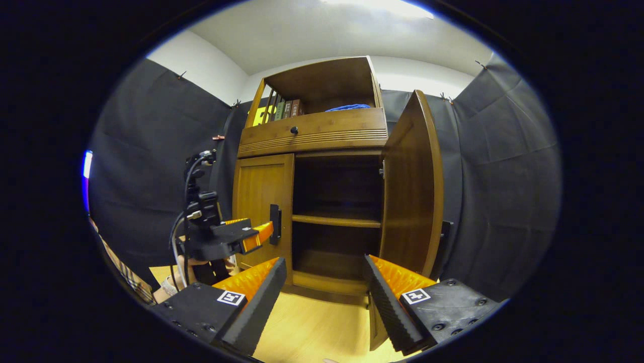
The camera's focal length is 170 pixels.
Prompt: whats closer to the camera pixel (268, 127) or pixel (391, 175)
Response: pixel (391, 175)

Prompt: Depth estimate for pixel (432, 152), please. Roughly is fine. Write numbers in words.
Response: thirteen centimetres

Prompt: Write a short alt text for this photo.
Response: Robot grippers facing an open wooden cabinet

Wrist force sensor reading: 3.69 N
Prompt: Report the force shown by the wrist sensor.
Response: 3.69 N

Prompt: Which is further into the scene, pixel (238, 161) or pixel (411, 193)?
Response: pixel (238, 161)

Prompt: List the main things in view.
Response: A wooden cabinet, some upright books or similar items, a blue item, black and orange grippers, a second robot arm and dark curtains are in view.

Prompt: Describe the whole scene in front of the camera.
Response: A brown wooden cabinet stands against dark fabric hung along the walls, with its right door open. Black and orange gripper fingers reach in from the bottom of the view, and another robot arm with an orange and black gripper is on the left. The fisheye image is surrounded by a black border.

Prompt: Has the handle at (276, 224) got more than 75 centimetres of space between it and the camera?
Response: no

